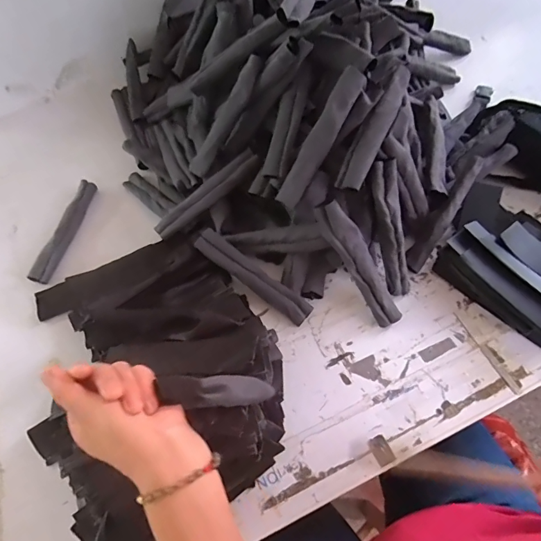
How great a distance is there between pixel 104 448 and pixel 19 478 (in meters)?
0.250

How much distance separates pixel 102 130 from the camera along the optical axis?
0.880 meters

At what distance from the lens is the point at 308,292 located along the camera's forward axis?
0.587 m

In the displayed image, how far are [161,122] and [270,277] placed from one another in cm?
36.4

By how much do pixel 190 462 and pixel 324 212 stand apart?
0.342 metres

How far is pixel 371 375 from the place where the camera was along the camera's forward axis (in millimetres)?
543

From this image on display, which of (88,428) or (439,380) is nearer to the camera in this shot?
(88,428)

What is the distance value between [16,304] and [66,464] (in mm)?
300

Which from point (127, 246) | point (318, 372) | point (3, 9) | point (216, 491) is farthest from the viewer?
point (3, 9)

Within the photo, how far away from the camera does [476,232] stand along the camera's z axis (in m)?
0.583

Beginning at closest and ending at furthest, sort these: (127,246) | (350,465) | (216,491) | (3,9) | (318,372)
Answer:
(216,491), (350,465), (318,372), (127,246), (3,9)

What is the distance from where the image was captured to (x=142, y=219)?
674 mm

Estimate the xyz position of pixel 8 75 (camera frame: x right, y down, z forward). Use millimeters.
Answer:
(-503, -374, 791)

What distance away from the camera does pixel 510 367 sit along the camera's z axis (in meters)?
0.539

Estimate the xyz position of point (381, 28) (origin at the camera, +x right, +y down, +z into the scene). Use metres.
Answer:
(0.156, -0.342, 0.581)

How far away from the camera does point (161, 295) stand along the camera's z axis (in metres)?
0.556

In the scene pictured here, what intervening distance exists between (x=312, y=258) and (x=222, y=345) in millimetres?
188

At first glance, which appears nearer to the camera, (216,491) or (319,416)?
(216,491)

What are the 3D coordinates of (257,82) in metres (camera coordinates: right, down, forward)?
(-0.018, -0.257, 0.564)

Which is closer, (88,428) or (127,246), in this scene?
(88,428)

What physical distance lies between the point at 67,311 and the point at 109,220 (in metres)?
0.167

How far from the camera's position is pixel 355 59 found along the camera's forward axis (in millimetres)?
540

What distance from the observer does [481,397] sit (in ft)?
1.720
